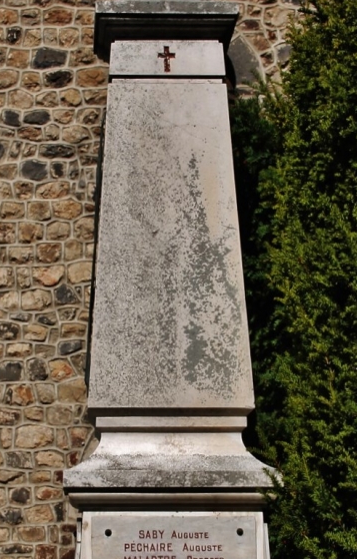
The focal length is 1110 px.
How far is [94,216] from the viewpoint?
870cm

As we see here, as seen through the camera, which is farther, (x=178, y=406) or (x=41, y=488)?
(x=41, y=488)

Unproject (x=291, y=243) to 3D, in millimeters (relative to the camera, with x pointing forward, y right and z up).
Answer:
(4984, 502, 160)

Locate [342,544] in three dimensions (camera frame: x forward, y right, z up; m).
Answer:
(3.77, 0.56, -0.91)

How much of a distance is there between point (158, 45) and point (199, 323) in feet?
4.37

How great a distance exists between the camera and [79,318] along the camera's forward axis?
8594 mm

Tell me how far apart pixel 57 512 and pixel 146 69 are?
424 cm

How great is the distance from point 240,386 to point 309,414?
0.47 m

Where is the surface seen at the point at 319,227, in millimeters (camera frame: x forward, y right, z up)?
(4615, 578, 213)

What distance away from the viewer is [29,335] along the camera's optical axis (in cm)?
858

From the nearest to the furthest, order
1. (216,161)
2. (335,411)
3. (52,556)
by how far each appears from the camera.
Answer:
1. (335,411)
2. (216,161)
3. (52,556)

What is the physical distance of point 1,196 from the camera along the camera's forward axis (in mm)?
8794

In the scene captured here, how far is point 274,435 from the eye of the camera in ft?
18.8

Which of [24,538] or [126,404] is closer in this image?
[126,404]

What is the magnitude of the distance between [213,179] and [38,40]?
15.0ft

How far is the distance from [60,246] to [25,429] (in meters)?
1.48

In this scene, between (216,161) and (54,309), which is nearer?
(216,161)

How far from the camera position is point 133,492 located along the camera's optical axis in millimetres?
4439

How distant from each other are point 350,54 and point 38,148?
4.60 metres

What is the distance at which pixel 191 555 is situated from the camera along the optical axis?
4.42 m

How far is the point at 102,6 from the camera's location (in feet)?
16.6

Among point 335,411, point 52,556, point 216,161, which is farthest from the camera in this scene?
point 52,556

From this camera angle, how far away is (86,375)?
843cm
